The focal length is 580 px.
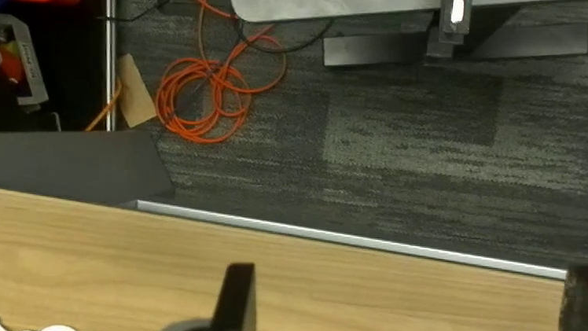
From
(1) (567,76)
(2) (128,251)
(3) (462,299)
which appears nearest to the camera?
(3) (462,299)

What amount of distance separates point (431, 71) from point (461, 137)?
185 millimetres

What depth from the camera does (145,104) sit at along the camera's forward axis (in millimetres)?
1566

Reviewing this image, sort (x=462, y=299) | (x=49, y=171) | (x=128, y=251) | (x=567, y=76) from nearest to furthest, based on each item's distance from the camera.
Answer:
(x=462, y=299)
(x=128, y=251)
(x=49, y=171)
(x=567, y=76)

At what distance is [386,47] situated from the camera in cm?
142.0

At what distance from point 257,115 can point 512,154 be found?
2.167ft

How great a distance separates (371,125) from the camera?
1492mm

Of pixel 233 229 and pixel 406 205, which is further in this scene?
pixel 406 205

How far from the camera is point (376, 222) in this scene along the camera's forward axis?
1.503 metres

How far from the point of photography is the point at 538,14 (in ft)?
4.649

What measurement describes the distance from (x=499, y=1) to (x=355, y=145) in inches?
41.17

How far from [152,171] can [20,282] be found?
1025 millimetres

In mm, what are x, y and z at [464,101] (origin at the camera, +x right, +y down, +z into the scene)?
(429, -160, 1453)

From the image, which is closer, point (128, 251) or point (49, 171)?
point (128, 251)

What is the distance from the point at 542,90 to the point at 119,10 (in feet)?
3.646

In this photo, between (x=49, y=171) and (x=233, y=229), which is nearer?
(x=233, y=229)

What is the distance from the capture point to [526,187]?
144.1 centimetres

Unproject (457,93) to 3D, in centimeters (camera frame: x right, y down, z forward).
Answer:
(40.9, -17.8, 145.4)

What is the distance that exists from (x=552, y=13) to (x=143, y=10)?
1035mm

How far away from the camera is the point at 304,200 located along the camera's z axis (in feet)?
5.021

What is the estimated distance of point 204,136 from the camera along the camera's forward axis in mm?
1559

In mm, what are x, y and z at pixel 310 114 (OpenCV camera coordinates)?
(44, -132, 1514)

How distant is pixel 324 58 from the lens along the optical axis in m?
1.453
